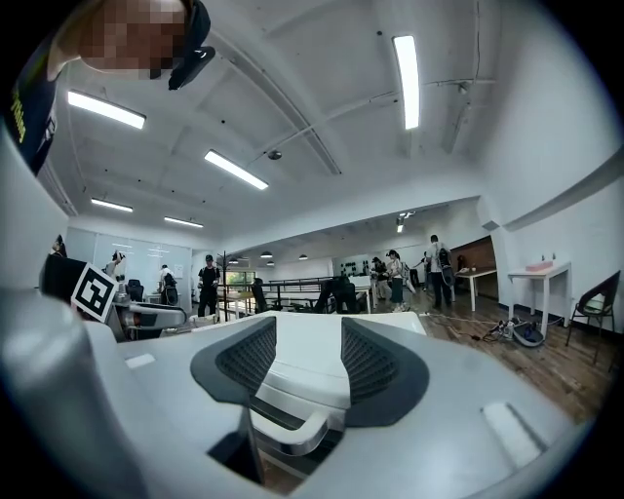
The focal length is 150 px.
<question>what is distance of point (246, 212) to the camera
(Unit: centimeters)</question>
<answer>approx. 457.4 cm</answer>
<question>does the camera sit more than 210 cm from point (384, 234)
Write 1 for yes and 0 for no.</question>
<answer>1</answer>
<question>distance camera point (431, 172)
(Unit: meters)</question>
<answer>approx. 2.191 m</answer>
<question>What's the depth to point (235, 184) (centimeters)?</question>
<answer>approx. 345.6 cm</answer>
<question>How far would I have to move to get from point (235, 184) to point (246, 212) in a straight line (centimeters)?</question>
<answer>approx. 124.2 cm</answer>
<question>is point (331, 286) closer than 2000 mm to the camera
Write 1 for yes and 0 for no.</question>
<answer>0</answer>
